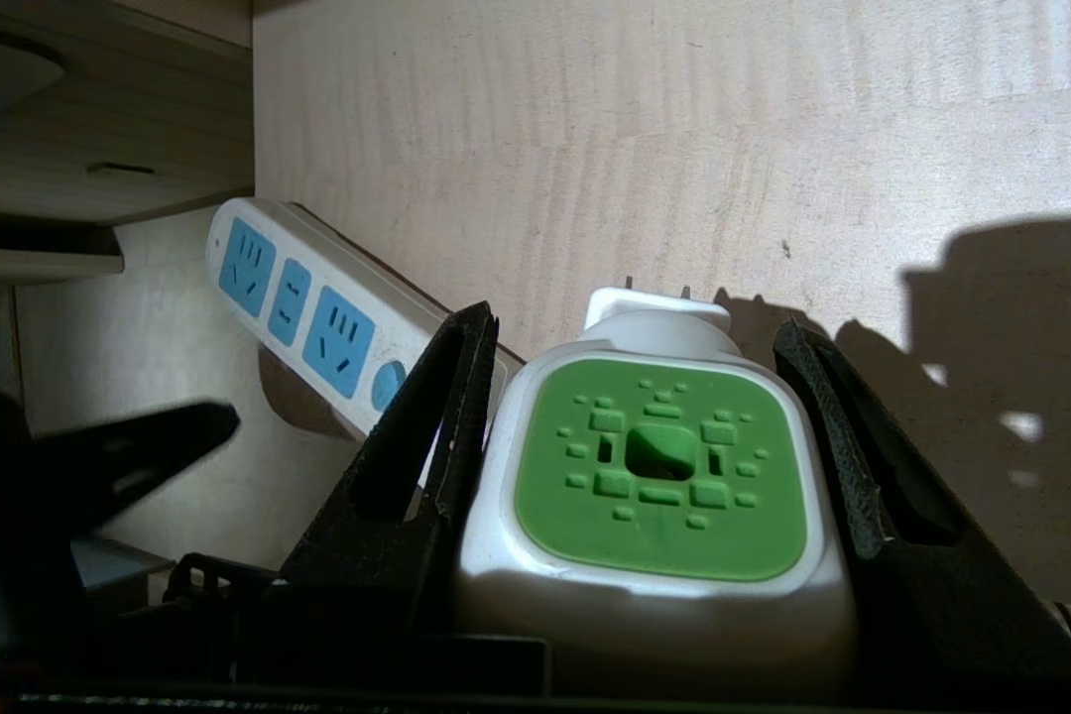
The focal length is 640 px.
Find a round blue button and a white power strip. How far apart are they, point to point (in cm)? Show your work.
Round blue button: at (386, 370), depth ≈ 24.3 cm
White power strip: at (346, 323), depth ≈ 25.6 cm
Difference in the image plane ≈ 2.7 cm
Depth difference = 25.6 - 24.3 = 1.3 cm
Distance = √(difference in the image plane² + depth difference²) = √(2.7² + 1.3²) = 3.0 cm
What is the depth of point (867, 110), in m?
0.171
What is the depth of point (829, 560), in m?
0.073
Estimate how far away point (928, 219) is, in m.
0.165
